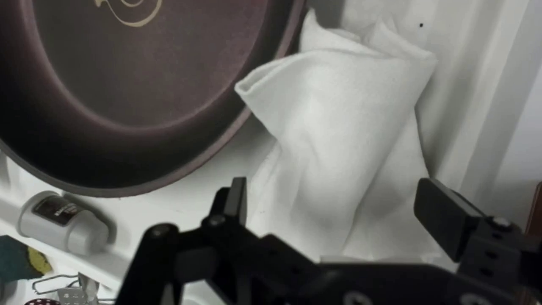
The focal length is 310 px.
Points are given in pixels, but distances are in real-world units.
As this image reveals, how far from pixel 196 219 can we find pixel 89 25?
188mm

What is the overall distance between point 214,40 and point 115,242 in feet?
0.705

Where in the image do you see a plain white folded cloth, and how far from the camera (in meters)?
[342, 118], 0.142 meters

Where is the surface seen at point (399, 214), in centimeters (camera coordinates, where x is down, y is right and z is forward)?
(3.4, 7.1, 17.3)

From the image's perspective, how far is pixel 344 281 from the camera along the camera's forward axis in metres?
0.075

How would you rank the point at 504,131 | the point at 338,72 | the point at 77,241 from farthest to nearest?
the point at 77,241 > the point at 504,131 > the point at 338,72

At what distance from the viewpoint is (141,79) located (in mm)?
255

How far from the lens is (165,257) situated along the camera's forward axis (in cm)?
9.1

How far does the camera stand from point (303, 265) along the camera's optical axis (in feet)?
0.273

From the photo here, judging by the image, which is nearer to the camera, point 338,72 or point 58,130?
point 338,72

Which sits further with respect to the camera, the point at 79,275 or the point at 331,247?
the point at 79,275

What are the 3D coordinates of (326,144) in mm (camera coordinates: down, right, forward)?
(-4, 27, 151)

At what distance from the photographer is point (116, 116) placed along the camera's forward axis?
0.270m

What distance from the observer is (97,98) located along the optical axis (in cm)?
27.4

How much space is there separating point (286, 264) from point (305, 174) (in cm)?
8.7

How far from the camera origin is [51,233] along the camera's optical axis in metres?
0.275

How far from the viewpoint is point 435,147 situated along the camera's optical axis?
0.178m

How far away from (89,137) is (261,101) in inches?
7.76
